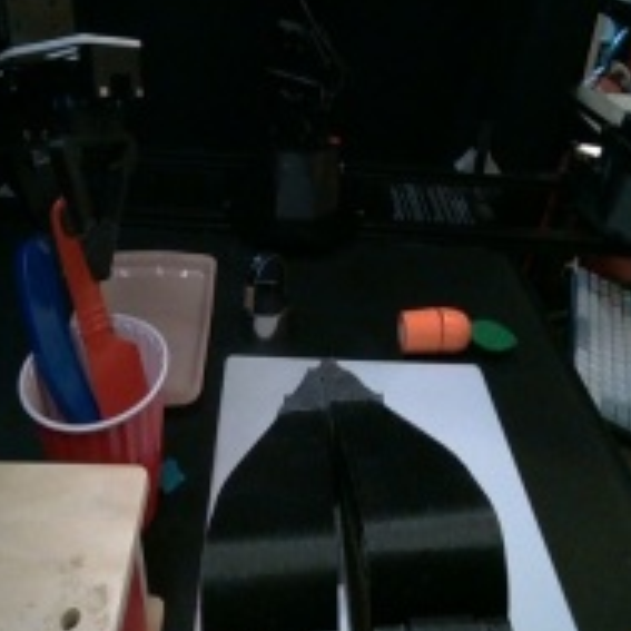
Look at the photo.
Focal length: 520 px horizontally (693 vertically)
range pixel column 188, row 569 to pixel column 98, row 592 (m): 0.14
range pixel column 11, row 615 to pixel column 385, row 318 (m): 0.45
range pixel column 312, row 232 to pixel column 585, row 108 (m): 0.61
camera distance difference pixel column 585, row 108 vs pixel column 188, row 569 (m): 0.58
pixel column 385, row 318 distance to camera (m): 0.60
